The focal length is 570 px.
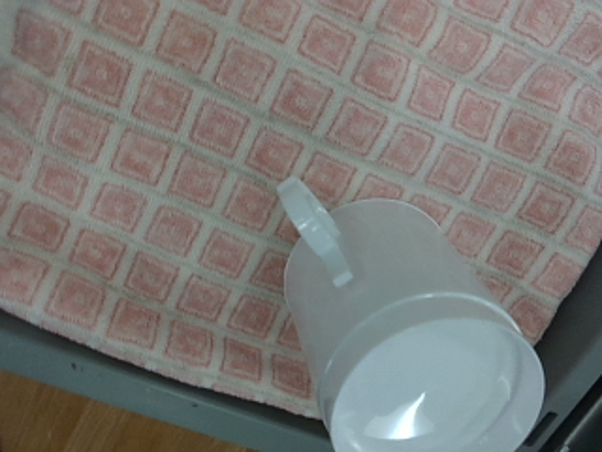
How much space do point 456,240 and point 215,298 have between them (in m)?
0.103

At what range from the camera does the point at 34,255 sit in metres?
0.208

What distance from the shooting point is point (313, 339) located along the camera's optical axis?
7.30 inches

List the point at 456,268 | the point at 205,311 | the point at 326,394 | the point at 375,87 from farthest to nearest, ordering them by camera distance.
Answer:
the point at 205,311
the point at 375,87
the point at 456,268
the point at 326,394

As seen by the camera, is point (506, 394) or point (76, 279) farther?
point (76, 279)

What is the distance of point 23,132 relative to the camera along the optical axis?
0.668 ft

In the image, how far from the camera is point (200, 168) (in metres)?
0.217

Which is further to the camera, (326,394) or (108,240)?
(108,240)

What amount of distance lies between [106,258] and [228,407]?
0.075m

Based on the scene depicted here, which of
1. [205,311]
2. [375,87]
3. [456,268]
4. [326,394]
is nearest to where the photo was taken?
[326,394]

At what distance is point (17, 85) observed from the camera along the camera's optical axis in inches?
7.77

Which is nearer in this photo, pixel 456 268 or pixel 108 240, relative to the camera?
pixel 456 268

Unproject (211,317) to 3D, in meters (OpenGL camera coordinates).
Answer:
(-0.041, -0.038, -0.236)

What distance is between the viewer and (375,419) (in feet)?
0.561

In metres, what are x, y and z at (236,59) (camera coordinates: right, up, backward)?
(-0.026, 0.058, -0.203)

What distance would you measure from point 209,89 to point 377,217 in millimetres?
77

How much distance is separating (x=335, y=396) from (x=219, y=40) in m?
0.125

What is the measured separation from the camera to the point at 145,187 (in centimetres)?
21.6

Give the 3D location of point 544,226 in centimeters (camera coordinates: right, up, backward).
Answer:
(9.7, -0.1, -24.0)

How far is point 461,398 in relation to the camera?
17.7 centimetres

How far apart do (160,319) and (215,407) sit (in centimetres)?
4.1

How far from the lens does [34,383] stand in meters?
0.351

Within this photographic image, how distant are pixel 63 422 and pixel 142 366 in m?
0.189
